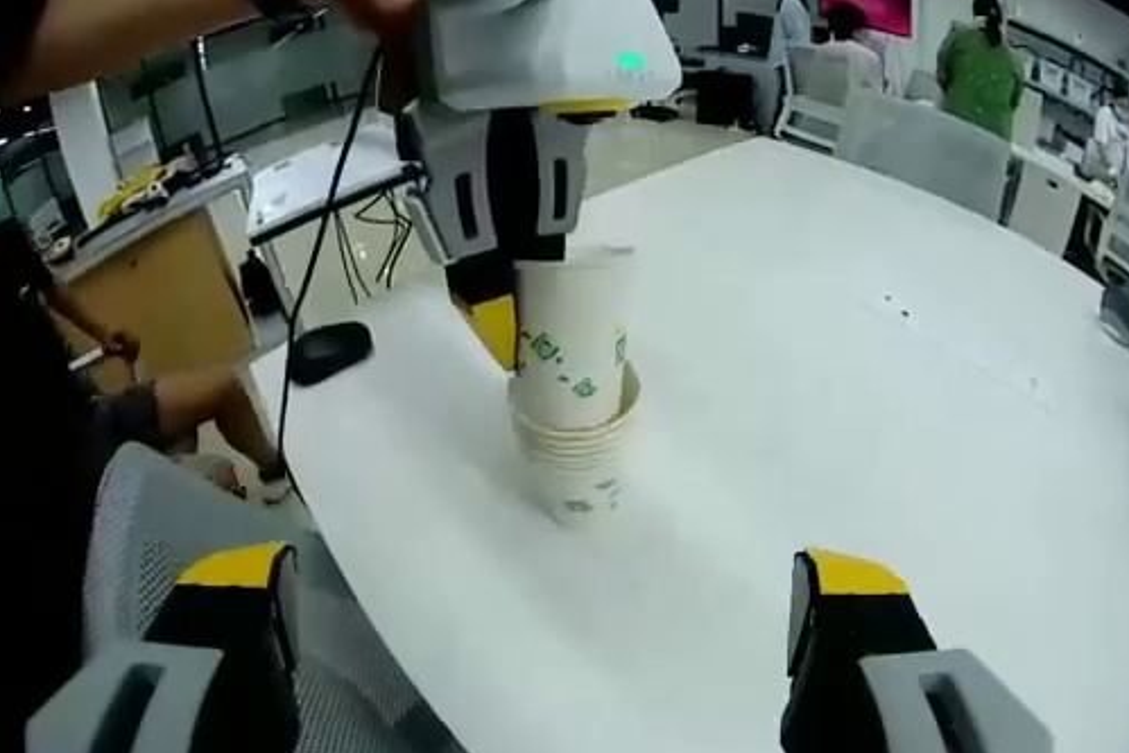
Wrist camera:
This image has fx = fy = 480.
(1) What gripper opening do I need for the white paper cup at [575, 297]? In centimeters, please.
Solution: 5.2 centimetres
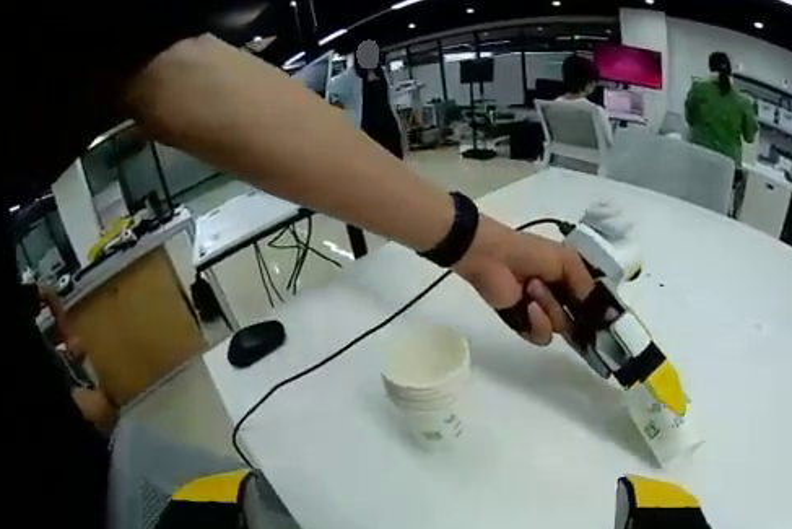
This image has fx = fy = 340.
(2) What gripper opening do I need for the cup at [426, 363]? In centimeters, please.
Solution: 6.3 centimetres
